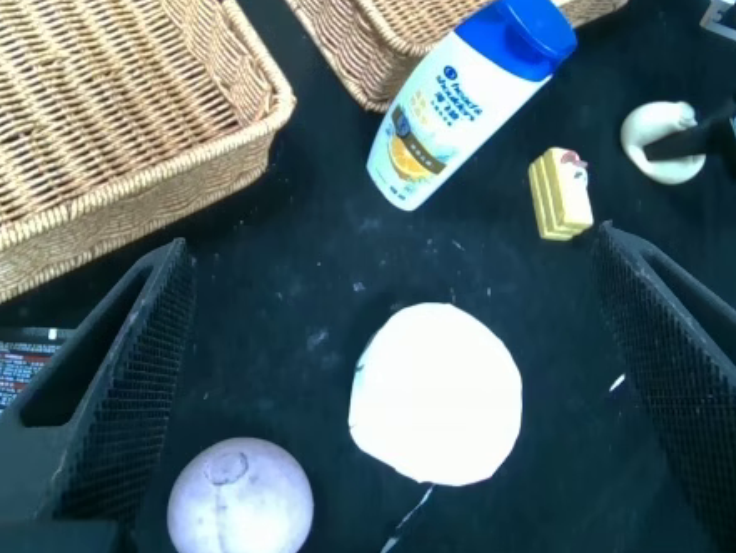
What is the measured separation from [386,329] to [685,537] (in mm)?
270

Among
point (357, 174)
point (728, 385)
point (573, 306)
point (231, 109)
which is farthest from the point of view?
point (573, 306)

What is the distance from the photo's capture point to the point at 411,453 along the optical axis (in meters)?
0.299

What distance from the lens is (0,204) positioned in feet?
0.928

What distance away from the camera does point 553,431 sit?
376 mm

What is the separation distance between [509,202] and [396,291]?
133 millimetres

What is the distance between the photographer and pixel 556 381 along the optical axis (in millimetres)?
390

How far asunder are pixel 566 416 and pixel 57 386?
1.201 ft

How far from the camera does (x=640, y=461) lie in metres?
0.393

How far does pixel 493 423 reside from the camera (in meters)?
0.318

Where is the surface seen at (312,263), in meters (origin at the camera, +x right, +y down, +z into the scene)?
(-0.036, -0.009, 0.350)

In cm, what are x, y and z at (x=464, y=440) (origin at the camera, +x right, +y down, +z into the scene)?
(5.4, 9.2, 30.7)

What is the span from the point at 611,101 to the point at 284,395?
42.3 centimetres

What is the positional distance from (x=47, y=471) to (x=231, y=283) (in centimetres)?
26.3

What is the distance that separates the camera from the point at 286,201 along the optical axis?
0.357m

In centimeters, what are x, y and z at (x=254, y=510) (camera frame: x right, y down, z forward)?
(-5.1, 10.5, 24.1)

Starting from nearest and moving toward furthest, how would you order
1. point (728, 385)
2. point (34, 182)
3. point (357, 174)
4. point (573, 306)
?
1. point (728, 385)
2. point (34, 182)
3. point (357, 174)
4. point (573, 306)

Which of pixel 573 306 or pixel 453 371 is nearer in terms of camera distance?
pixel 453 371

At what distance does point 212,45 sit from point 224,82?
0.023 m

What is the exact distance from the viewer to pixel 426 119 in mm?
319

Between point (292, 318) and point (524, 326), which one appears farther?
point (524, 326)

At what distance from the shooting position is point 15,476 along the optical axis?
0.215ft

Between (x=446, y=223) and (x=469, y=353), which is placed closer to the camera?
(x=469, y=353)
